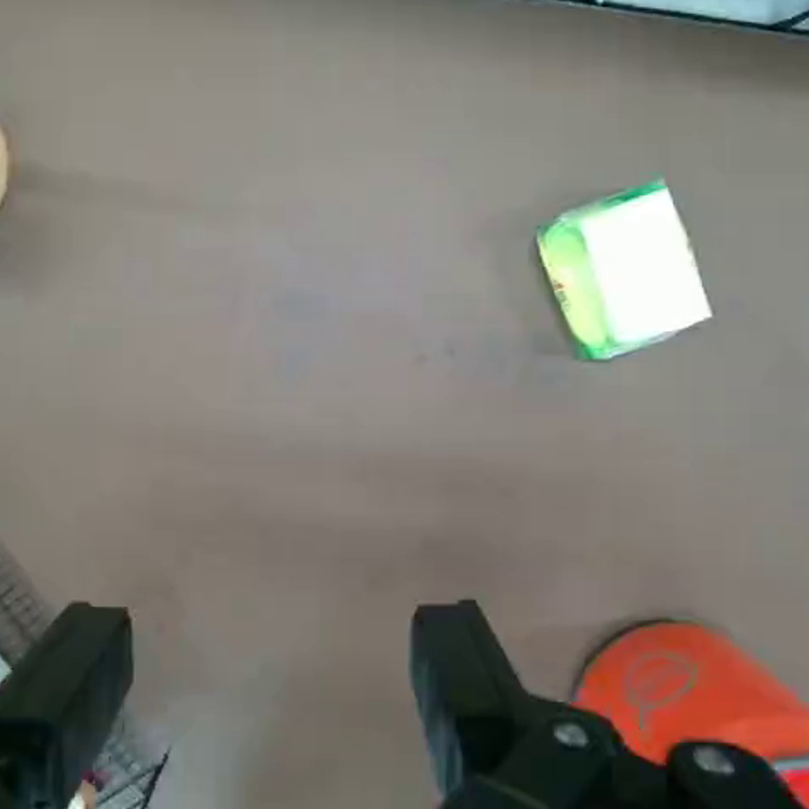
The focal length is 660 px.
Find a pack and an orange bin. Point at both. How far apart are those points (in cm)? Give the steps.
Pack: at (626, 271), depth ≈ 54.1 cm
Orange bin: at (694, 701), depth ≈ 51.5 cm
Offset across the image ≈ 34.8 cm
Depth offset = 54.1 − 51.5 = 2.6 cm
Distance = √(offset across the image² + depth offset²) = √(34.8² + 2.6²) = 34.9 cm
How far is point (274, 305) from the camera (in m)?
0.623
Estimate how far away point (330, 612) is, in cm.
65.1
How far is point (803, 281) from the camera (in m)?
0.603
